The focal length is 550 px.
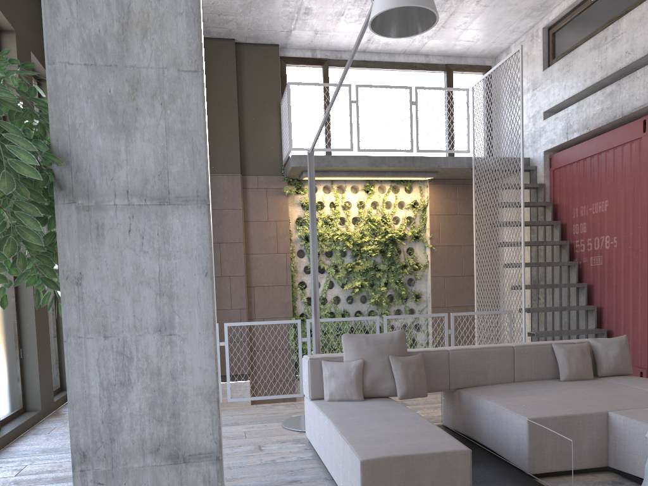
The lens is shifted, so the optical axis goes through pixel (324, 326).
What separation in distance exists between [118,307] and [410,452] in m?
2.05

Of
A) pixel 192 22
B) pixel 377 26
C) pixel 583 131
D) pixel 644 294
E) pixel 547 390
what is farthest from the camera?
pixel 583 131

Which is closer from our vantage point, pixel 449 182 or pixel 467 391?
pixel 467 391

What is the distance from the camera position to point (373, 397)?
15.0ft

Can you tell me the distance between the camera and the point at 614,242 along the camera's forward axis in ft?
22.6

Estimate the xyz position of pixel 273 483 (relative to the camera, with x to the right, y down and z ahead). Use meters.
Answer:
(-0.36, 1.11, 3.92)

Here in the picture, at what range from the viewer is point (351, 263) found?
8.86 metres

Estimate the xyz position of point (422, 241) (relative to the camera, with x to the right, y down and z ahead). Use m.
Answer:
(1.64, -1.42, 9.23)

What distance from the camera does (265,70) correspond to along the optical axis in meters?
8.47

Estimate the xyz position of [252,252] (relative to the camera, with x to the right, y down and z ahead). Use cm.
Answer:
(-110, -115, 857)

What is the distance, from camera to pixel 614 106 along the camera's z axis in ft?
21.8

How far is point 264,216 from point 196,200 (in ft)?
23.6

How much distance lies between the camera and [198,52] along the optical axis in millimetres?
1522

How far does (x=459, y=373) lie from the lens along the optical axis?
4864mm

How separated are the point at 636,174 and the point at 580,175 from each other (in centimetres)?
103

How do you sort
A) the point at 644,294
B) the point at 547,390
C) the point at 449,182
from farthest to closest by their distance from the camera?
the point at 449,182 → the point at 644,294 → the point at 547,390

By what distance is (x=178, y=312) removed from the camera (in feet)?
5.09

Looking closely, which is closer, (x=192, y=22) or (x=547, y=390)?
(x=192, y=22)

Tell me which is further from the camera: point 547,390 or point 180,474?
point 547,390

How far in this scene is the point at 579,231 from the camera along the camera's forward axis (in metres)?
7.54

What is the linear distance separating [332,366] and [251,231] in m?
4.55

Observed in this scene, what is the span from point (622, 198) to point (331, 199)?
13.6 feet

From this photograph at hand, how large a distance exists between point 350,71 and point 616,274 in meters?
5.08
